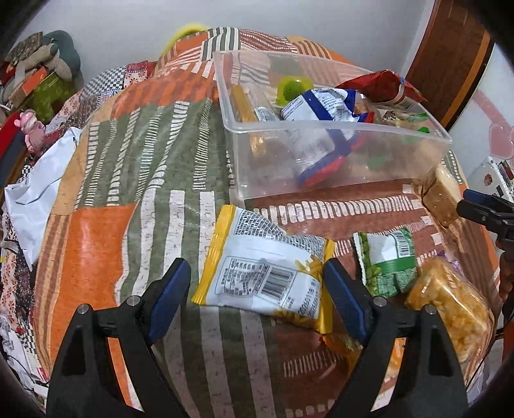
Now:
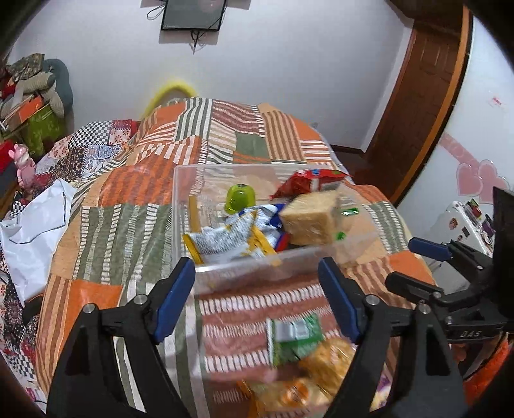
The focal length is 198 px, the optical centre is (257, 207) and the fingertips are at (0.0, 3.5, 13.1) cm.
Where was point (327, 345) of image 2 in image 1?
[438, 266]
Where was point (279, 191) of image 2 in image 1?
[345, 84]
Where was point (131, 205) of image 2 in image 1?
[153, 106]
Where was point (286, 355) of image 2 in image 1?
[387, 284]
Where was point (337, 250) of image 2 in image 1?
[421, 146]
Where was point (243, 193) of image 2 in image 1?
[300, 82]
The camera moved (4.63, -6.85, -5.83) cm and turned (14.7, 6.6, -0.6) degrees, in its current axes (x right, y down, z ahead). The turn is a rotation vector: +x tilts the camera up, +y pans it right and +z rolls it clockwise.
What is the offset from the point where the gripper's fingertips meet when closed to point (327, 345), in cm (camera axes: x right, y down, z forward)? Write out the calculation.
Same point in image 1: (438, 266)
Lens distortion: too large to triangulate
Depth ≈ 14.8 cm
Right of the camera ≈ 6.8 cm
Down from the camera ≈ 13.3 cm
Offset = (right, down, depth) − fingertips = (6.8, 13.3, 14.8) − (0.0, 3.5, 13.1) = (6.8, 9.8, 1.7) cm
Between the fingers? no
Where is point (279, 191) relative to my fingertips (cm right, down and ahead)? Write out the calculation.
Same point in image 1: (345, 84)
Lens distortion: too large to triangulate
Depth ≈ 29.1 cm
Right of the camera = (x − centre x) × depth / focal length = (279 − 257) × 29.1 / 198 = 3.2 cm
Down from the camera = (y − centre y) × depth / focal length = (191 − 207) × 29.1 / 198 = -2.4 cm
Offset = (right, down, depth) − fingertips = (3.2, -2.4, 29.1) − (0.0, 3.5, 13.1) = (3.2, -5.9, 16.0) cm
Between the fingers? no
